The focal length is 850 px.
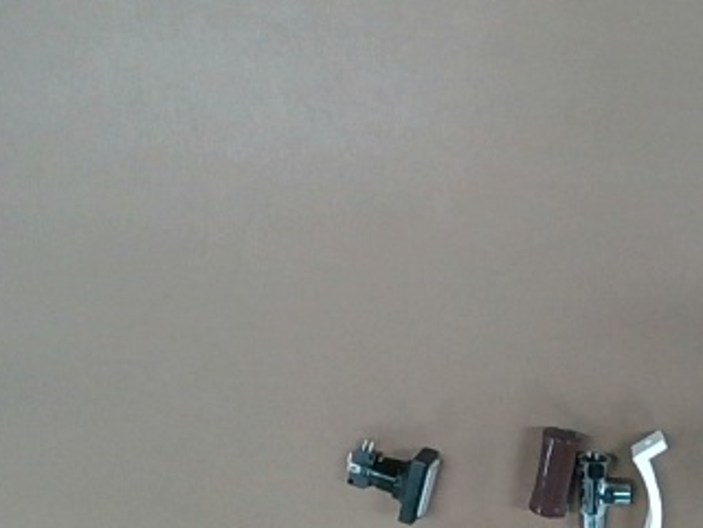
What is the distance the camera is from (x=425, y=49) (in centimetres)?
60.4

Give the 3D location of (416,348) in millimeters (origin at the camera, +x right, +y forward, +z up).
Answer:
(49, 627, -63)

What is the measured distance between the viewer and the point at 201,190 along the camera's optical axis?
0.645 metres

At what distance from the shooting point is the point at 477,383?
622 millimetres

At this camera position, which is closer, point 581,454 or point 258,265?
point 581,454

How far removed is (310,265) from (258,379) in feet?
0.315

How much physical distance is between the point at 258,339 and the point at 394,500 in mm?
159

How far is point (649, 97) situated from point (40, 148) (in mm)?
438

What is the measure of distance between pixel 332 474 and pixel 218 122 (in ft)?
0.892

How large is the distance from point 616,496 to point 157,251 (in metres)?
0.382

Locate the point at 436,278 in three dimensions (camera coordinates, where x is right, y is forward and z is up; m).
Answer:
(0.062, 0.619, -0.011)

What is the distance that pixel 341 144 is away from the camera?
62.2 centimetres

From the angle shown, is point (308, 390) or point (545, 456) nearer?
point (545, 456)

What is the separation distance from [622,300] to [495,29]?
0.210 m

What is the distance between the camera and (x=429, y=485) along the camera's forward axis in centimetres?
61.6

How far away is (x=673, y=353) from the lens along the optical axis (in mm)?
592

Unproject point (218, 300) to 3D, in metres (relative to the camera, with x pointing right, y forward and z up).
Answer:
(-0.096, 0.652, -0.028)

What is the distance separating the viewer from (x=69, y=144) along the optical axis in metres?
0.660

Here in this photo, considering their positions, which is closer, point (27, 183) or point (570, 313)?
point (570, 313)

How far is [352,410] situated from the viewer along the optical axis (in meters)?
0.641

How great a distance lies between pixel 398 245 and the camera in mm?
622
